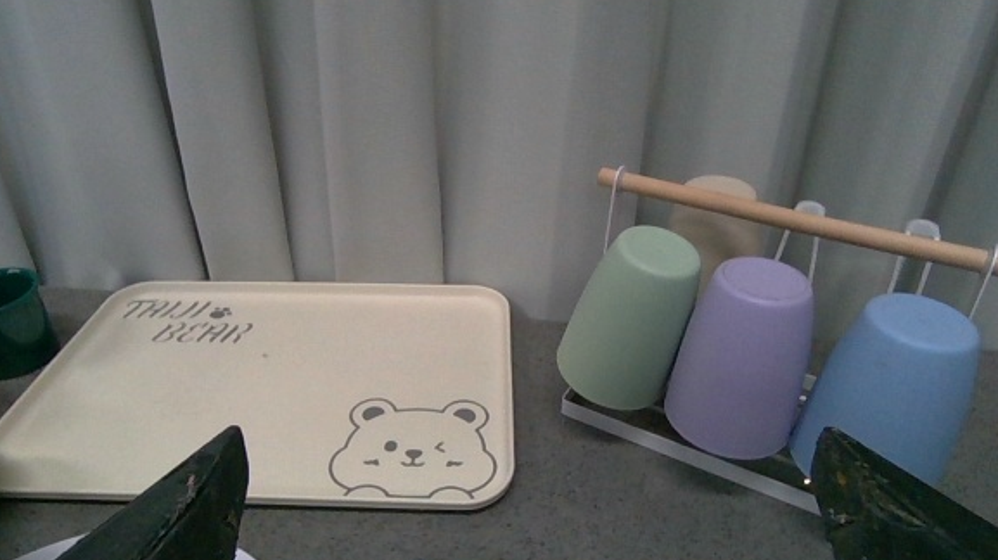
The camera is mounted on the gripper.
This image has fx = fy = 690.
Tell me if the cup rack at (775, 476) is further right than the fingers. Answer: yes
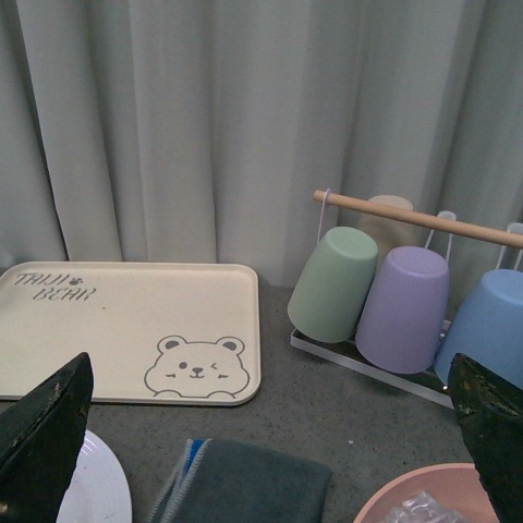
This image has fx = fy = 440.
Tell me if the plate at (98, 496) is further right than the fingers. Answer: no
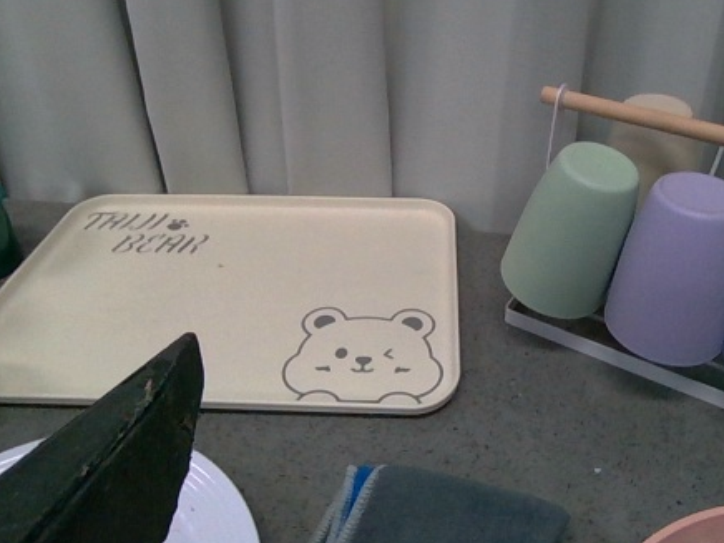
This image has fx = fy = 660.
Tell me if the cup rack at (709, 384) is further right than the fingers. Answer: yes
